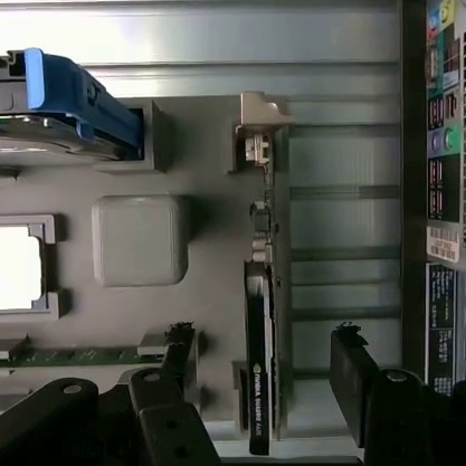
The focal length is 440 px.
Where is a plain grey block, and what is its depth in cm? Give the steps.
Location: (140, 233)
Edges: (93, 241), (187, 241)
Span in pixels = 187 − 93 = 94 px
True span ≈ 2.9 cm
Depth = focal length × true span / span in pixels = 440 × 2.9 / 94 = 13.6 cm
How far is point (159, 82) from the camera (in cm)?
27.9
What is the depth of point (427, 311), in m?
0.27
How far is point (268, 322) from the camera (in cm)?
20.4
